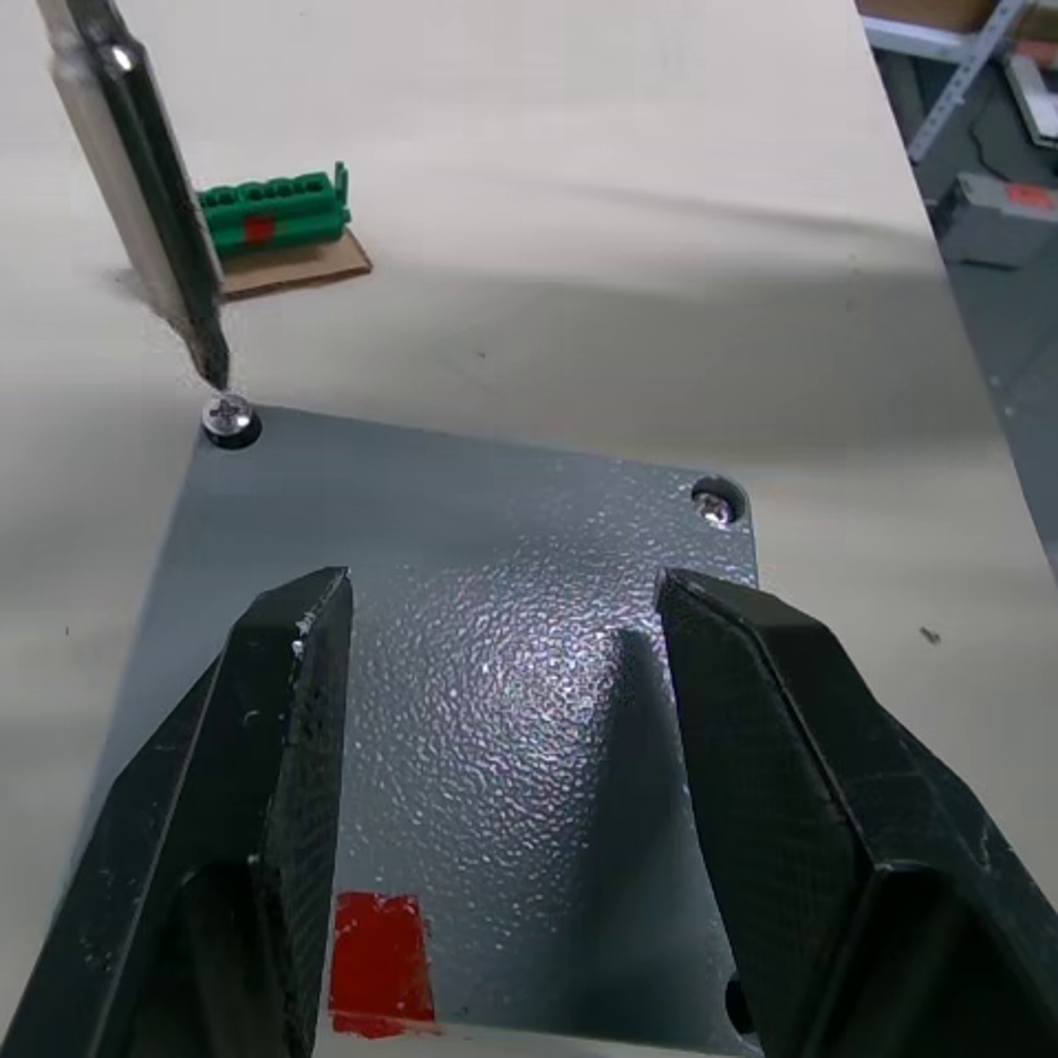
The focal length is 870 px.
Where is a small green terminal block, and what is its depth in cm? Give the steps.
Position in the image: (287, 210)
Edge pixels: (272, 179), (285, 246)
Apparent size = sqrt((285 - 272)**2 + (246 - 179)**2) = 68 px
Physical size ~ 1.5 cm
Distance from the camera = focal length * physical size / apparent size = 870 * 1.5 / 68 = 19.2 cm
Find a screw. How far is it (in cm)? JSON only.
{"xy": [230, 419], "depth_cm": 11.4}
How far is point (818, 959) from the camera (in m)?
0.061
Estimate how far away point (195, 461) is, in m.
0.114
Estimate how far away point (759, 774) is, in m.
0.070
